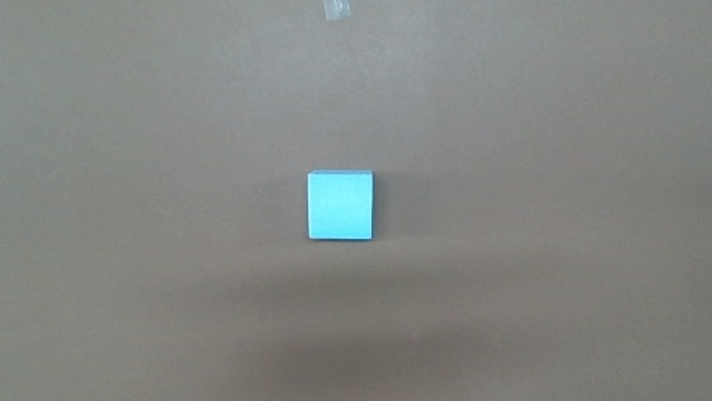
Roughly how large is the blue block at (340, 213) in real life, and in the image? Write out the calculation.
Physical size ~ 6.5 cm
Endpoints: (340, 170), (340, 239)
Apparent size = 239 - 170 = 69 px
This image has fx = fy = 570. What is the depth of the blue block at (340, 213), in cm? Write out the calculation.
Depth = focal length * physical size / apparent size = 570 * 6.5 / 69 = 53.7 cm
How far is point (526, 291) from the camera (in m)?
0.61
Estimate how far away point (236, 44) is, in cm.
56.0
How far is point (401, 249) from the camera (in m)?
0.60
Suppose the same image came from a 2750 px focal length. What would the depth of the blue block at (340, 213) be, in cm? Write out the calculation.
Depth = focal length * physical size / apparent size = 2750 * 6.5 / 69 = 259.1 cm
